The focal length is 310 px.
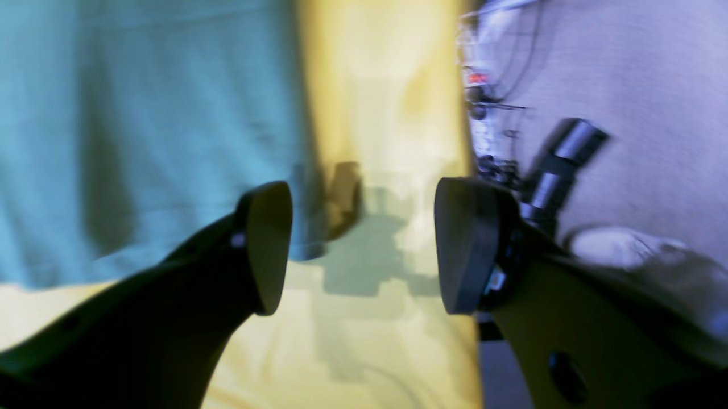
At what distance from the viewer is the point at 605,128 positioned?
808mm

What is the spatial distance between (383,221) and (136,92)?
149 millimetres

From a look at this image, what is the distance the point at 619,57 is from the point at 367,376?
95.8 cm

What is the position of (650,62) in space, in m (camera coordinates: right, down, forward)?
(0.688, -0.357, 0.744)

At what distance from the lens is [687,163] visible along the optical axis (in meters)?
0.81

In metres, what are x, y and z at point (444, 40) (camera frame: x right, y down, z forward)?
(0.032, -0.071, 0.131)

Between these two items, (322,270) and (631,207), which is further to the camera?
(631,207)

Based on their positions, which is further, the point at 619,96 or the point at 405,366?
the point at 619,96

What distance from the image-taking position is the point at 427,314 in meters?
0.17

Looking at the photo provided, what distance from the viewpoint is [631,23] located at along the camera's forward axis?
725mm

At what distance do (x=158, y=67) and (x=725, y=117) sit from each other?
1.18m

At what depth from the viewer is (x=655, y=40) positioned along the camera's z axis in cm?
72.8

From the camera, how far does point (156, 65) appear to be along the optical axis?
0.16 m

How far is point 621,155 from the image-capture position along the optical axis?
2.710 feet

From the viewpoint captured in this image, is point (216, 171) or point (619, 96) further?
point (619, 96)

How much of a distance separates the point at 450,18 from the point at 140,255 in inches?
8.45

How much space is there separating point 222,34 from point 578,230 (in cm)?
103.8

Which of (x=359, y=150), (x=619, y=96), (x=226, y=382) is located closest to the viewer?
(x=359, y=150)

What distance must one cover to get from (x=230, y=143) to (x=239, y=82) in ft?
0.10

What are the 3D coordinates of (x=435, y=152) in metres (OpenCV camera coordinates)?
(0.031, -0.026, 0.146)

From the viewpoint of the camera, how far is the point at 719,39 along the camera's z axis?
70.7 cm

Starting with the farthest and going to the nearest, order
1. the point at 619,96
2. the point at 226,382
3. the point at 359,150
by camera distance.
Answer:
the point at 619,96 → the point at 226,382 → the point at 359,150

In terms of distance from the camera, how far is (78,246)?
0.19 metres
